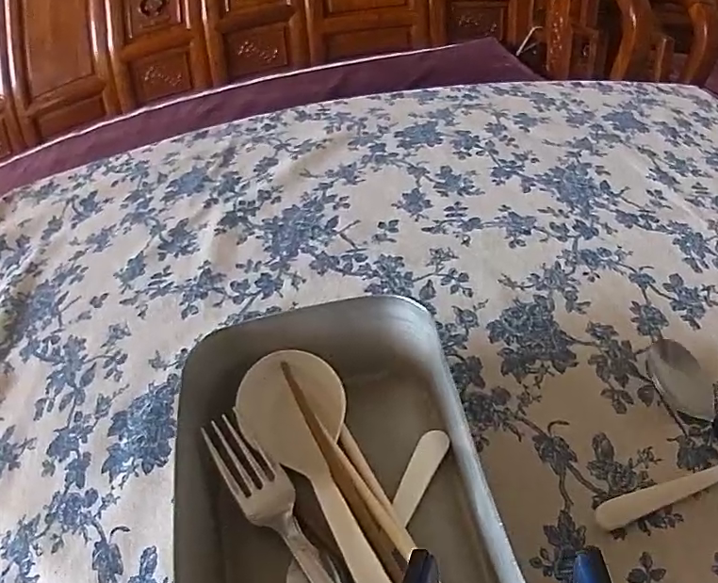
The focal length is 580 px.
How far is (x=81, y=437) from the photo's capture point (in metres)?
0.320

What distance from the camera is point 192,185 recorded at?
554 millimetres

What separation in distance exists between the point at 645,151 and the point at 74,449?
55.1 cm

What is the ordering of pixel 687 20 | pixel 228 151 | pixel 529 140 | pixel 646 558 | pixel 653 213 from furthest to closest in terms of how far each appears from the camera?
1. pixel 687 20
2. pixel 228 151
3. pixel 529 140
4. pixel 653 213
5. pixel 646 558

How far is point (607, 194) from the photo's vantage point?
1.495 ft

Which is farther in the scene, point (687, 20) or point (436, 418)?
point (687, 20)

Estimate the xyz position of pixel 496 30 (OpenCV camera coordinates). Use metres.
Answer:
(0.278, -0.627, 1.246)

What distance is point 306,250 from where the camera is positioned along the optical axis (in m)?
0.430

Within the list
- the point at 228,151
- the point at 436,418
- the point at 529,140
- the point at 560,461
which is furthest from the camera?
the point at 228,151

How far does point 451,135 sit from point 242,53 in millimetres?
849

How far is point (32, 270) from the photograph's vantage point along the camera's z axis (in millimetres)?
489

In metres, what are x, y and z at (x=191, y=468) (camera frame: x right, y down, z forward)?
(-0.076, 0.072, 0.238)

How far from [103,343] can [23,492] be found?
4.77 inches

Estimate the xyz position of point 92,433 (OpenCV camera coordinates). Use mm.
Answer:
(-166, 75, 320)

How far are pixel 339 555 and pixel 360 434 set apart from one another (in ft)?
0.232

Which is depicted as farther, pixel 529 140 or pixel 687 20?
pixel 687 20

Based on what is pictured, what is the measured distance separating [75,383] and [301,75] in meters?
0.955

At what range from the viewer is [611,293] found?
35.3 cm

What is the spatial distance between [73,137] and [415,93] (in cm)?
87.1

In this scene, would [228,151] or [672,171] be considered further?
[228,151]

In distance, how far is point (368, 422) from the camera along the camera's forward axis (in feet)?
0.960

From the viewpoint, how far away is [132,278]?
441mm

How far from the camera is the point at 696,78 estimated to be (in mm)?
780
